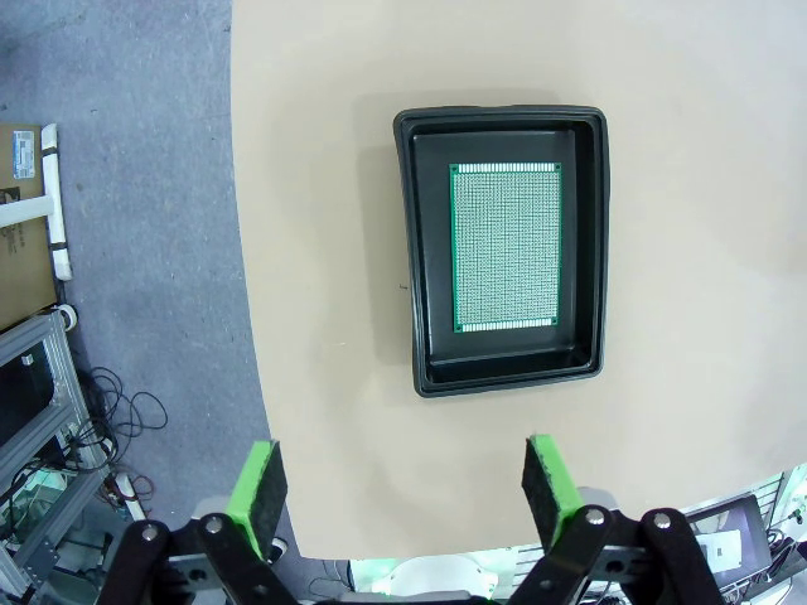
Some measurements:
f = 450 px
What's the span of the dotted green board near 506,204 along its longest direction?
I'd guess 11.9 centimetres.
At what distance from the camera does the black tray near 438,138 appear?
Its depth is about 28.7 centimetres.
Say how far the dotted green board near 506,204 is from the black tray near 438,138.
6.5 centimetres
